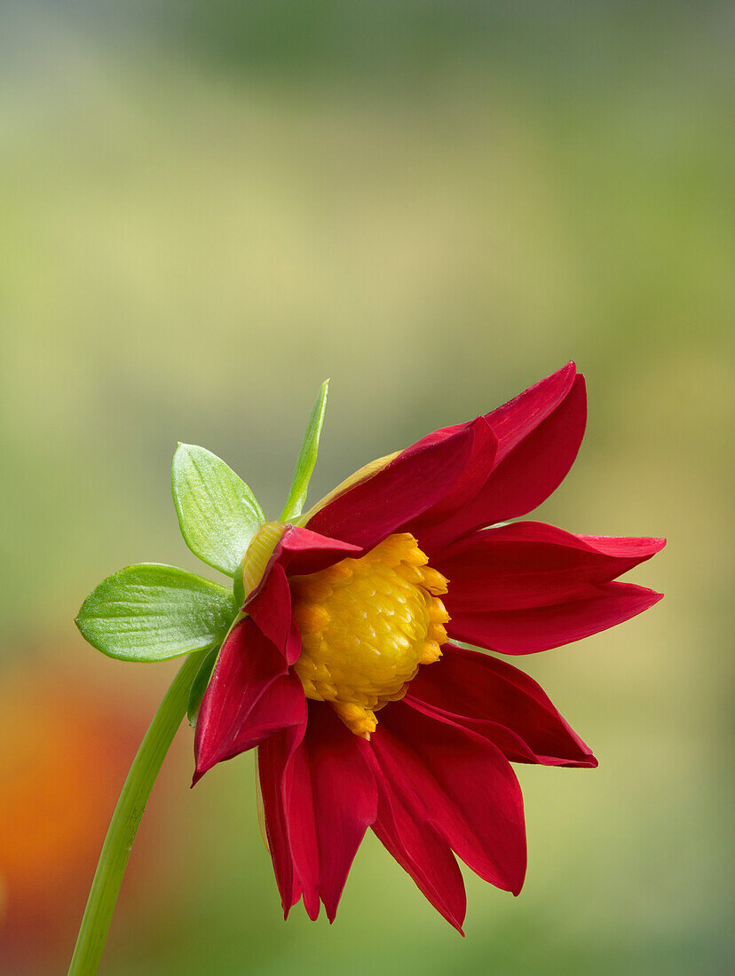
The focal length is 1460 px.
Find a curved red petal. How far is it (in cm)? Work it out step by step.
Position in the image: (533, 565)
Edge pixels: (439, 571), (662, 547)
Apparent size = sqrt((662 - 439)^2 + (571 - 547)^2) = 224 px
True size ≈ 2.6 cm
Depth = focal length * true size / apparent size = 1460 * 2.6 / 224 = 16.9 cm
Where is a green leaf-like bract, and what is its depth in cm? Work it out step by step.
Position in the image: (154, 614)
Edge pixels: (78, 617), (236, 608)
Apparent size = sqrt((236 - 78)^2 + (617 - 608)^2) = 158 px
True size ≈ 1.7 cm
Depth = focal length * true size / apparent size = 1460 * 1.7 / 158 = 15.7 cm
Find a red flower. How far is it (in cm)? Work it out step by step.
Position in the image: (398, 660)
Edge pixels: (288, 909), (565, 367)
Apparent size = sqrt((565 - 288)^2 + (909 - 367)^2) = 609 px
True size ≈ 6.7 cm
Depth = focal length * true size / apparent size = 1460 * 6.7 / 609 = 16.1 cm
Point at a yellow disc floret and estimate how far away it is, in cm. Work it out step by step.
Position in the image: (369, 628)
Edge pixels: (332, 706), (410, 535)
Apparent size = sqrt((410 - 332)^2 + (706 - 535)^2) = 188 px
True size ≈ 2.0 cm
Depth = focal length * true size / apparent size = 1460 * 2.0 / 188 = 15.5 cm
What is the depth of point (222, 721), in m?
0.144
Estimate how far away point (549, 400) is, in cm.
16.2
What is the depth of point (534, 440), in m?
0.164
